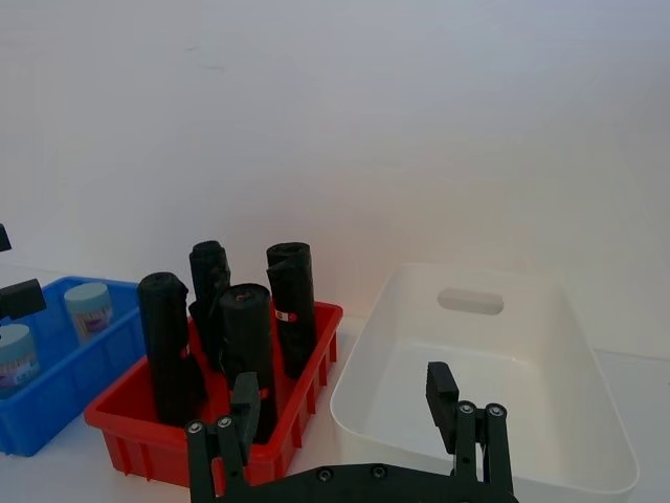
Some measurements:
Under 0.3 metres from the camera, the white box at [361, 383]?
no
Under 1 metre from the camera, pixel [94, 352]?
yes
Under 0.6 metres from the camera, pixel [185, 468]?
yes
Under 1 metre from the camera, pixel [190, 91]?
yes
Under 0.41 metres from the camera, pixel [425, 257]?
no
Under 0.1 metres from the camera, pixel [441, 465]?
no
